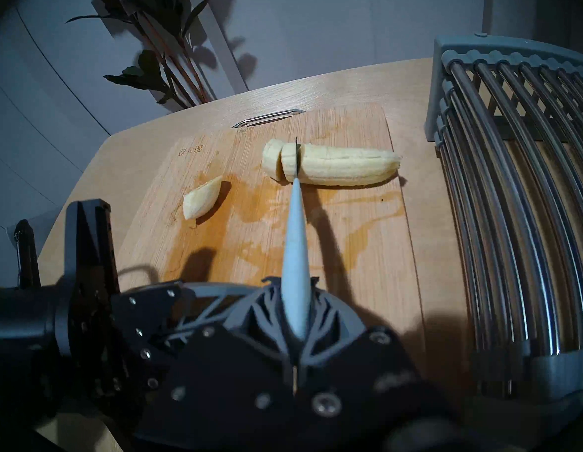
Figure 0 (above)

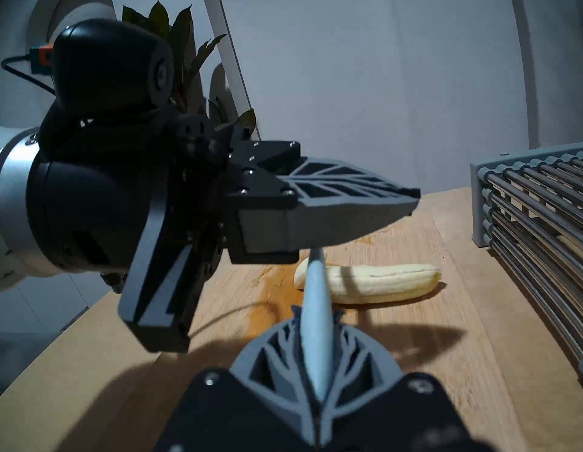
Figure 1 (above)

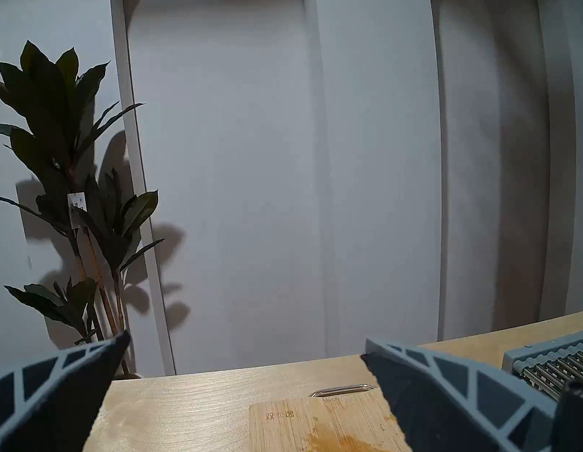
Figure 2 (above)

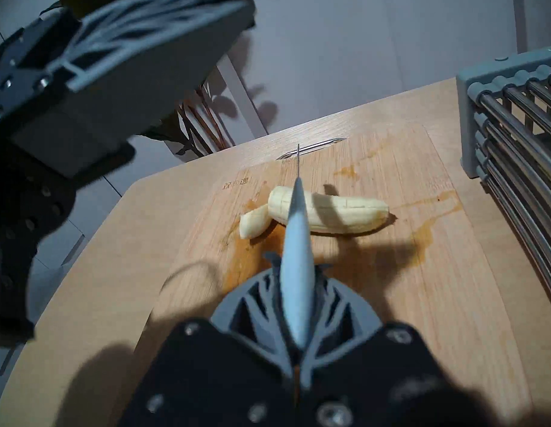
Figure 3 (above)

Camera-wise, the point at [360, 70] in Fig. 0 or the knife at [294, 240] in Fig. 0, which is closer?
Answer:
The knife at [294, 240] in Fig. 0
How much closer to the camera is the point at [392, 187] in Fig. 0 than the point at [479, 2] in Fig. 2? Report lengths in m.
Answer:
1.505 m
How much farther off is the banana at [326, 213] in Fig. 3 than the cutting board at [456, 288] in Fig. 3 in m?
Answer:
0.057 m
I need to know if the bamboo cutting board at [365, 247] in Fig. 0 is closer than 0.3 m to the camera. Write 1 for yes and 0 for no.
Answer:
1
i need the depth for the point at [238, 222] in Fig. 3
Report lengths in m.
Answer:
0.294 m
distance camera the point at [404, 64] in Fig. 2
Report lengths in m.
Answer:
1.463 m
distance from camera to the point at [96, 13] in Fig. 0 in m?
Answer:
0.872 m
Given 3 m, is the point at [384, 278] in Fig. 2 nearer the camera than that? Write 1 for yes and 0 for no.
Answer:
1
